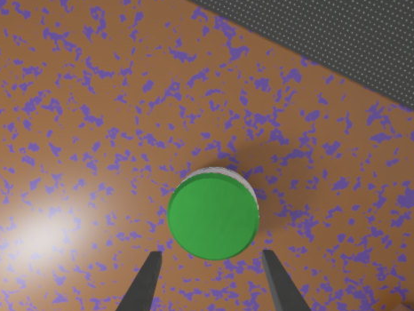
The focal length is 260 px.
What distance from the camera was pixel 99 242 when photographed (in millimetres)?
289

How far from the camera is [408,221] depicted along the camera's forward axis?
24.0cm

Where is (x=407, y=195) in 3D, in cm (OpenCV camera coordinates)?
(18.5, 3.7, 23.7)

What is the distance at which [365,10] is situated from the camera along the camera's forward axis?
0.943m

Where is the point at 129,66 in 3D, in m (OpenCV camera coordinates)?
(-0.075, -0.085, 0.254)

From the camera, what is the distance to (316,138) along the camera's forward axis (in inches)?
9.47

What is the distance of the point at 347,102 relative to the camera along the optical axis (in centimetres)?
23.2

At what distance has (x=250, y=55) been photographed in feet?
0.780

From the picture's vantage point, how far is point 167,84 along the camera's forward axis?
25.2cm

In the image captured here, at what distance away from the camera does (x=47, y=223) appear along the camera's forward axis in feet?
0.967

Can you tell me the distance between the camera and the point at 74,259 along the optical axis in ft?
0.977

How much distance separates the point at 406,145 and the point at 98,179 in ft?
0.985

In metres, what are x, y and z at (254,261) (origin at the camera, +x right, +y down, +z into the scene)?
(0.050, 0.112, 0.268)
